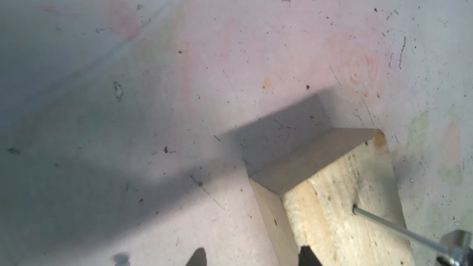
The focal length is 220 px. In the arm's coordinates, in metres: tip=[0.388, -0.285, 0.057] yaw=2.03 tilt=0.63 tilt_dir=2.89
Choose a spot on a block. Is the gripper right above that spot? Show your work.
Block: pixel (338, 173)
Where the gripper would land: (222, 216)
Offset right in the picture ≈ 0.052 m
Offset up in the picture ≈ 0.027 m
Picture right, in the arm's axes = (cos(yaw), sin(yaw)) = (cos(2.03), sin(2.03)) = (-0.443, 0.896)
Picture up, in the arm's axes = (-sin(yaw), cos(yaw)) = (-0.896, -0.443)
Move = offset right × picture right + offset up × picture up = 0.052 × (-0.443, 0.896) + 0.027 × (-0.896, -0.443) = (-0.047, 0.035) m
Target = tip + move = (0.388, -0.285) + (-0.047, 0.035) = (0.341, -0.250) m
Length of the move = √((-0.047)² + 0.035²) = 0.059 m
Lined up (within 0.02 m)? 0.059 ≥ 0.02, so no
